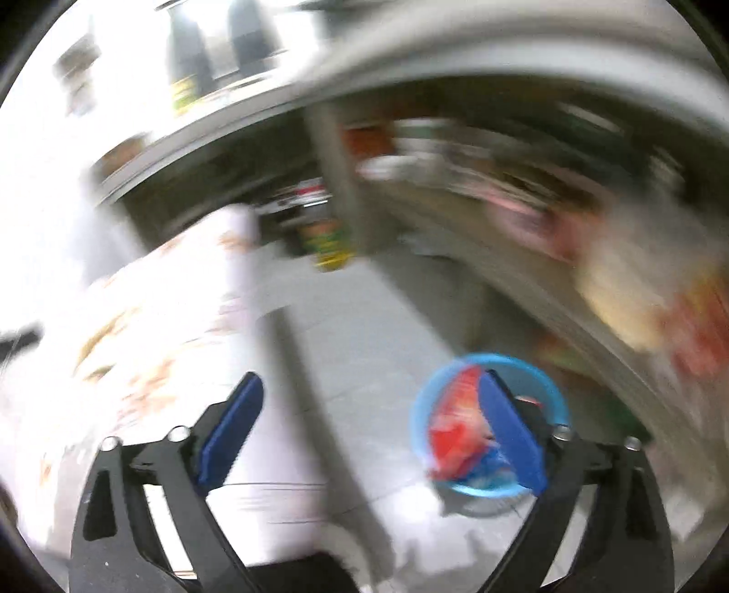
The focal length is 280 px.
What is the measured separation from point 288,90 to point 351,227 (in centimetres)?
63.3

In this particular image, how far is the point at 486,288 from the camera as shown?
589 millimetres

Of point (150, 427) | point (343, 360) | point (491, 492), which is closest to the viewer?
point (150, 427)

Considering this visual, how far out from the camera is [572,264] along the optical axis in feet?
1.216

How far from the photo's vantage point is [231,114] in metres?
0.806

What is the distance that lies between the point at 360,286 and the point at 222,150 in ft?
2.875

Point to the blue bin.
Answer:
[490, 424]

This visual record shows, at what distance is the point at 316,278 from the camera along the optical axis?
3.761ft

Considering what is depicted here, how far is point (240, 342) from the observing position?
28.8 centimetres

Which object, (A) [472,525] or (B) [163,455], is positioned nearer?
(B) [163,455]

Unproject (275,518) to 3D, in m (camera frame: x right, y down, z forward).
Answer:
(-0.070, 0.157, 0.146)

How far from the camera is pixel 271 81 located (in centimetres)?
116.1

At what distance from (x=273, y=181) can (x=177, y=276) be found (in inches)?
42.59

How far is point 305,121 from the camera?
1.201 m

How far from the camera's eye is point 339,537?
1.323 ft

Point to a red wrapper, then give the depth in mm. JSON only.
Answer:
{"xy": [456, 424], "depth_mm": 352}

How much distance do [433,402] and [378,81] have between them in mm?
581

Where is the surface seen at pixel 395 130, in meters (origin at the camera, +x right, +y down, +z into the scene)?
(0.084, -0.621, 0.891)

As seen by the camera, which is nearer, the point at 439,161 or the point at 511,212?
the point at 511,212
